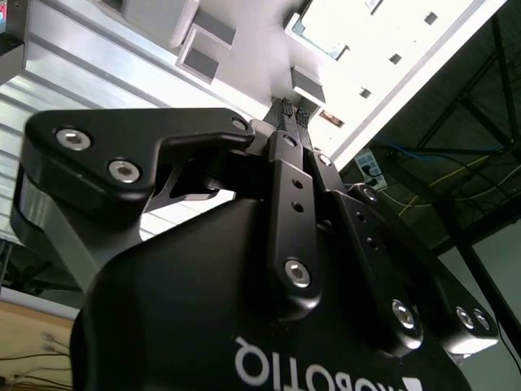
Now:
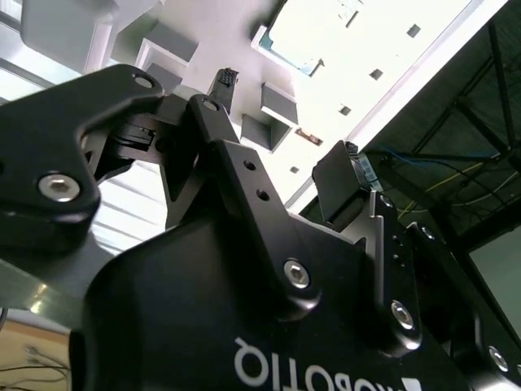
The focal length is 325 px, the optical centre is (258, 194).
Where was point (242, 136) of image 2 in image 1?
hidden
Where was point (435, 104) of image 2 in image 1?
[440, 99]
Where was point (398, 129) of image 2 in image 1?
[403, 124]
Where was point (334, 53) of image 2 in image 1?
[359, 38]
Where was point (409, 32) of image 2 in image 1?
[426, 20]
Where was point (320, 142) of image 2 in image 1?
[341, 123]
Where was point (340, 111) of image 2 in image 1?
[361, 93]
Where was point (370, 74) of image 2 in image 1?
[390, 59]
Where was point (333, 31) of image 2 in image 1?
[359, 18]
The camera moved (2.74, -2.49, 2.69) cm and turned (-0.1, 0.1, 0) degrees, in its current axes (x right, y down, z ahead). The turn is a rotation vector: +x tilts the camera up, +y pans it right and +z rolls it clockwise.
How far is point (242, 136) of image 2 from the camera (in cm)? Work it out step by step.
Match in image 1: hidden, so can't triangulate
Depth ≈ 27.6 cm
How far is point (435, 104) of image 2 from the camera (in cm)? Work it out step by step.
Match in image 1: (440, 99)
Lens distortion: small
Without the rotation = (440, 99) rotated by (0.1, -0.1, 0) degrees = (439, 98)
Shift in y = 98 - 104 = -6 px, too small to triangulate
Depth ≈ 109.7 cm
